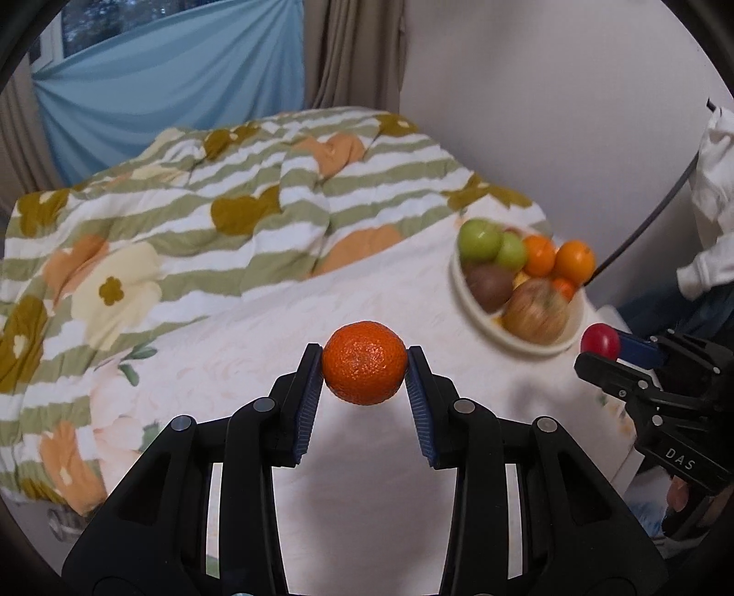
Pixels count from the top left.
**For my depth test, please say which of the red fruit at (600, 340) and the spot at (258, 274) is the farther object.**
the spot at (258, 274)

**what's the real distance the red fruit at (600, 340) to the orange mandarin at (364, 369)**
roughly 14.4 cm

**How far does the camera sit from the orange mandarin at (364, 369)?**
roughly 10.2 cm

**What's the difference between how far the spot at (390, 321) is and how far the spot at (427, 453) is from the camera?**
roughly 22.3 cm

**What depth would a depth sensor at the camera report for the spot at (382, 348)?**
roughly 10.7 cm

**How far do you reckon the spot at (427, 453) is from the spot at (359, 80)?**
roughly 148.2 cm

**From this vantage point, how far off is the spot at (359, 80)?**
roughly 113.2 cm

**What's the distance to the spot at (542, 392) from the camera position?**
roughly 25.2 cm

